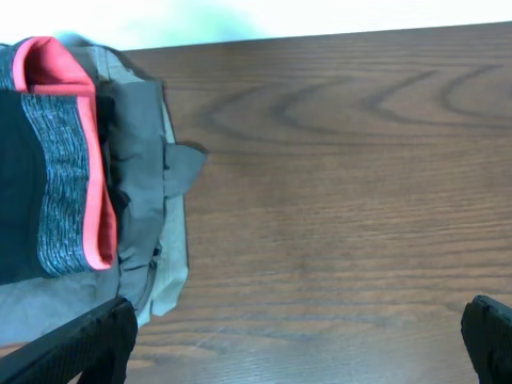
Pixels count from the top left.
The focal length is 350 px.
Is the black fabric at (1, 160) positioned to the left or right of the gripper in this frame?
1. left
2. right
1

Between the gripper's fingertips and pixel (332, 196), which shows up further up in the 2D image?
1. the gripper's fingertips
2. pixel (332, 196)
2

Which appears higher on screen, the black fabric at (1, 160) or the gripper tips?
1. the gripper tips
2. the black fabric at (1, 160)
2

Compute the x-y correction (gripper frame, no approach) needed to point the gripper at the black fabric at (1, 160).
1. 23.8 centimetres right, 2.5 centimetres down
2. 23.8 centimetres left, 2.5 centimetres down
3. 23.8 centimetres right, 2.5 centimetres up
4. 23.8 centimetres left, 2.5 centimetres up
2

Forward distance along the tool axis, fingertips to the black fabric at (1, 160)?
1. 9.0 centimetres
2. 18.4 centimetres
2

